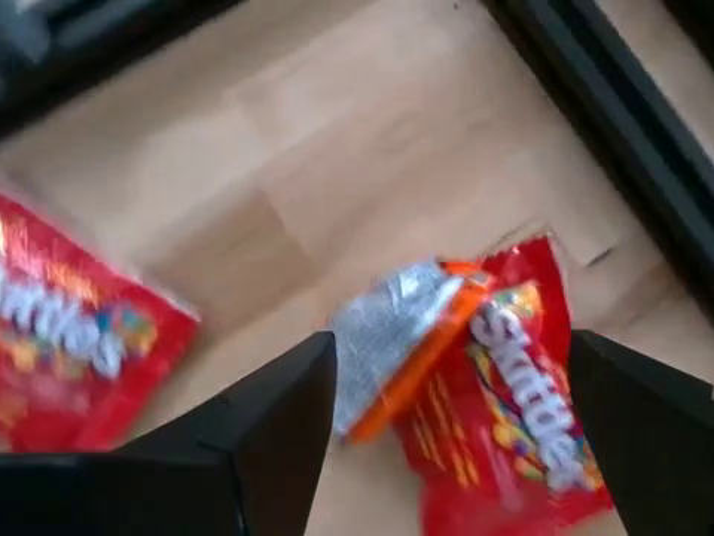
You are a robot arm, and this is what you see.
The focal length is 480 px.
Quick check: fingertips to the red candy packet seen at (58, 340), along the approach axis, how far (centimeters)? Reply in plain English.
The fingertips would draw even with the red candy packet seen at (58, 340) after a forward move of 3.3 cm.

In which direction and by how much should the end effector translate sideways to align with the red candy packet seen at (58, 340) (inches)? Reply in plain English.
The side-to-side move that centers the gripper on the red candy packet seen at (58, 340) is 4.7 in to the left.

